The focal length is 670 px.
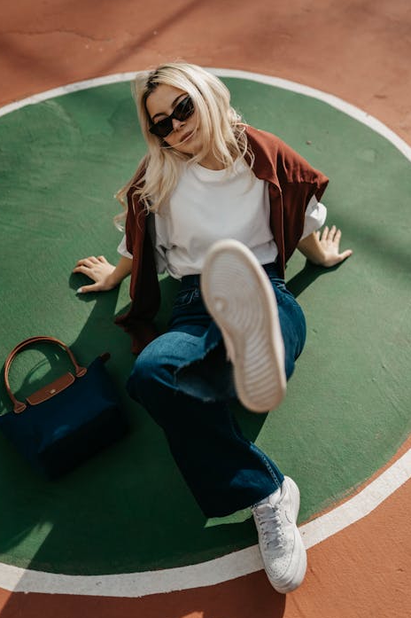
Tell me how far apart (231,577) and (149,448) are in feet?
2.81

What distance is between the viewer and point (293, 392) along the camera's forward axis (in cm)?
404

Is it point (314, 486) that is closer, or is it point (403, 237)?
point (314, 486)

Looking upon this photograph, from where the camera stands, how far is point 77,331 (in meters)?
4.34

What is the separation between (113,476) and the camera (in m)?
3.80

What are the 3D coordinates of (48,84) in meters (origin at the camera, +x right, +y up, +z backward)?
(-1.36, 1.94, -5.75)

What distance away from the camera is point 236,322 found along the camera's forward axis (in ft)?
8.66

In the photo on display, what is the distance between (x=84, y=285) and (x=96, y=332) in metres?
0.38

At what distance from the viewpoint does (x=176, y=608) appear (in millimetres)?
3403

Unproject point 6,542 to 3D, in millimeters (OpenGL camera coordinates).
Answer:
(-1076, -1260, -3620)

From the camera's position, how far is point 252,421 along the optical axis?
3.95 m

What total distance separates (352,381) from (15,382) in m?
2.08

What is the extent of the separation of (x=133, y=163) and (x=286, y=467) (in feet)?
8.73

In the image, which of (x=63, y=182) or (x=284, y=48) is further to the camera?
(x=284, y=48)

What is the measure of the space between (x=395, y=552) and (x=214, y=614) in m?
1.00

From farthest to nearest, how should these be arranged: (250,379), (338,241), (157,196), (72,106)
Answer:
(72,106) → (338,241) → (157,196) → (250,379)

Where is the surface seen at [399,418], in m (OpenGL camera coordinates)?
(1.14, -0.64, -3.92)

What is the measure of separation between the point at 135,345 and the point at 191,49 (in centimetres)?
325

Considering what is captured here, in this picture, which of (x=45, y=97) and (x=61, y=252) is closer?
(x=61, y=252)

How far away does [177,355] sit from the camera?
310 cm

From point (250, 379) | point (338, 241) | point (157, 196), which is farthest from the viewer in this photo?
point (338, 241)

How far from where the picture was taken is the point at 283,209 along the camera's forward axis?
3.58 metres

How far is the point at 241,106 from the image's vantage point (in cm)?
546
